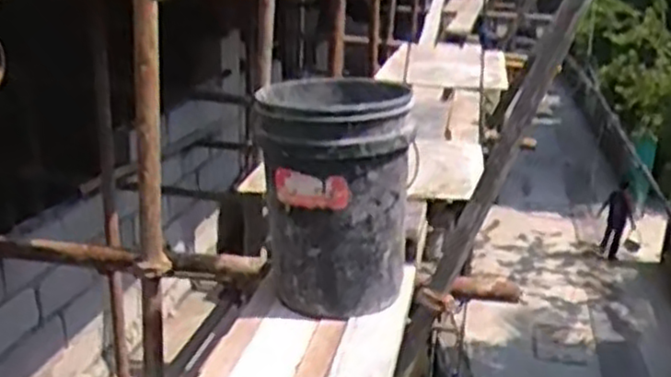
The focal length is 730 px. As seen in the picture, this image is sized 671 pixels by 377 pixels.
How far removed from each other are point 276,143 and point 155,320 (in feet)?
2.03

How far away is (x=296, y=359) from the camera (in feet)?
3.86

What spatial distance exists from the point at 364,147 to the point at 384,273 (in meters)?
0.23

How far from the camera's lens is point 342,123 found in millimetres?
1201

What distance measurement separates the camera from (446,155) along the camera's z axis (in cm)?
213.6

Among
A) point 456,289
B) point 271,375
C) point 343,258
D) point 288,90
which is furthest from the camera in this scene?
point 456,289

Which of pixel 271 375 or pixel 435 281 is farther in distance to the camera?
pixel 435 281

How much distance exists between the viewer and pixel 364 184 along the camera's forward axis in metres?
1.25

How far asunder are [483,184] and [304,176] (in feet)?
1.46

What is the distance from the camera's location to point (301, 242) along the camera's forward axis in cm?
130.1

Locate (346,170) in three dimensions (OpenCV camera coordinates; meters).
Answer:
(0.019, -0.031, 1.236)

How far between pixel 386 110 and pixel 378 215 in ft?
0.60

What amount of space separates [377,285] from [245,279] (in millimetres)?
1027

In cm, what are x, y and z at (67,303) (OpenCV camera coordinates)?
(-99.3, 42.6, 271.2)

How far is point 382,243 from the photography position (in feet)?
4.26

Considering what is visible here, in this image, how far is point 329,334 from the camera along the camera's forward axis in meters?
1.25

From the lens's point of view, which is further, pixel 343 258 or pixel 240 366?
pixel 343 258

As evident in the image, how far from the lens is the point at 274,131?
4.041 feet

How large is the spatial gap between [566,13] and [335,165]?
53.5 centimetres

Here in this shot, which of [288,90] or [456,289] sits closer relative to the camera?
[288,90]

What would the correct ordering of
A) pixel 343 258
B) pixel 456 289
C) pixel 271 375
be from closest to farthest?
pixel 271 375 → pixel 343 258 → pixel 456 289

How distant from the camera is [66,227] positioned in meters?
2.71

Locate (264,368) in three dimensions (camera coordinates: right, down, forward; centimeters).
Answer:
(-11.1, 28.1, 114.7)
